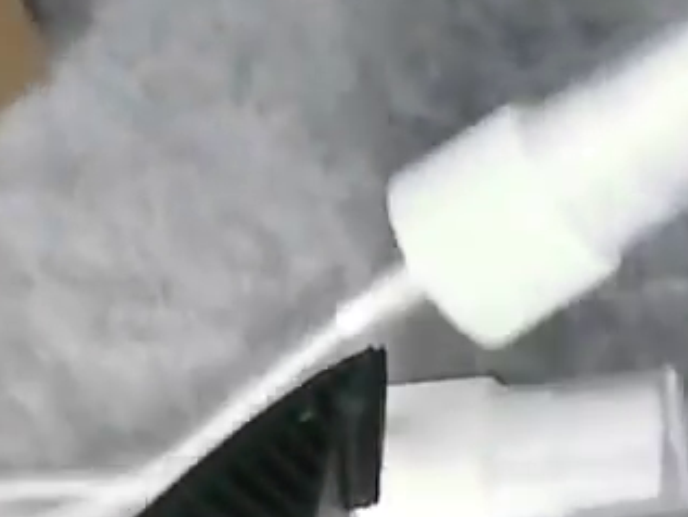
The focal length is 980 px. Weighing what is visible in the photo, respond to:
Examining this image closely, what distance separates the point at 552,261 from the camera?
0.10 metres

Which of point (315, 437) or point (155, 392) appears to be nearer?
point (315, 437)

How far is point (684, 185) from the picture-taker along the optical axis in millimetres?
101

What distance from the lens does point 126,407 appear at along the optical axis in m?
0.15

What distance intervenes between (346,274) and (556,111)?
39mm

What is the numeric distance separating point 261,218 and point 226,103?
16 mm

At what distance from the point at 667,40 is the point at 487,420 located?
0.06 m

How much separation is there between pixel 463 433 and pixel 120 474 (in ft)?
0.18

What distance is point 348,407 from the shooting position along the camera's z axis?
11.6 cm

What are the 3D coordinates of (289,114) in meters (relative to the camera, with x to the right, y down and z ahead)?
(-0.007, -0.018, 0.121)

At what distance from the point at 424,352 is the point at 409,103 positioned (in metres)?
0.04

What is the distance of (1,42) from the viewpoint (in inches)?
4.55

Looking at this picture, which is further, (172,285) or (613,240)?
(172,285)

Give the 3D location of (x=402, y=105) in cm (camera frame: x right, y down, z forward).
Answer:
(0.7, -1.8, 11.8)

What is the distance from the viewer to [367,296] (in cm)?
13.2

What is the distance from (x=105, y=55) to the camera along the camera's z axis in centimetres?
12.3

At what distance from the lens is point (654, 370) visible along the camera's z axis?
0.13m

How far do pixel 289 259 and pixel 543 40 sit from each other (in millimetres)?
44

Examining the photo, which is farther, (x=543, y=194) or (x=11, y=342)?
(x=11, y=342)

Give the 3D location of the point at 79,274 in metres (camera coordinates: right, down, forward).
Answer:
(-0.035, 0.002, 0.138)

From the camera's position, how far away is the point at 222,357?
0.14m
